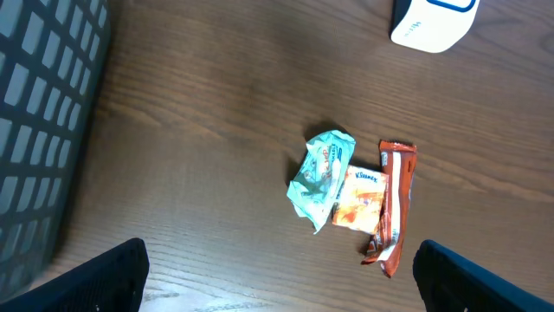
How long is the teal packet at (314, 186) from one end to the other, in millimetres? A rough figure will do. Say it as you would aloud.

one hundred eight millimetres

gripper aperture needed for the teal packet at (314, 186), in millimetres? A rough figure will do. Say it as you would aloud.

forty-nine millimetres

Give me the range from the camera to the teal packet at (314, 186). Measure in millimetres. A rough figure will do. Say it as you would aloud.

three hundred fifteen millimetres

